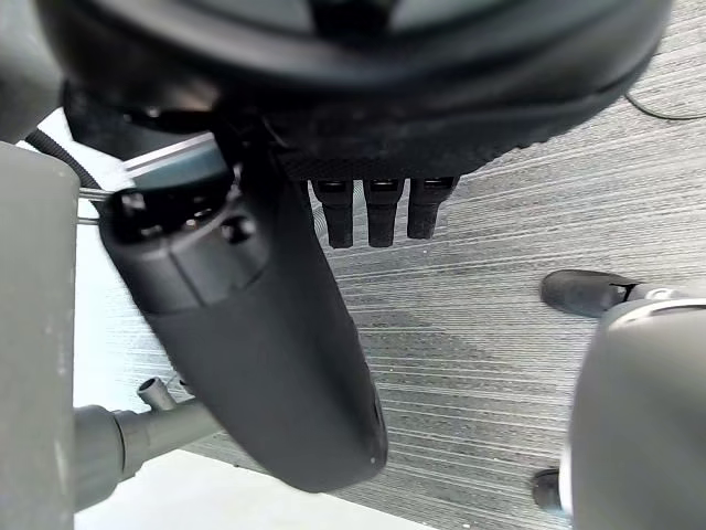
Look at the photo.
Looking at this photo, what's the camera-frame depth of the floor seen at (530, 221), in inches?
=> 21.7
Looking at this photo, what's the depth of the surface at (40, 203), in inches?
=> 4.8
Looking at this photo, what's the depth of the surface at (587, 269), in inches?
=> 20.1
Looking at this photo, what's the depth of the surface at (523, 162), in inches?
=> 21.9
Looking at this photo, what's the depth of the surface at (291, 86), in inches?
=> 1.8
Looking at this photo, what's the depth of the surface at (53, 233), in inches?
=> 4.9
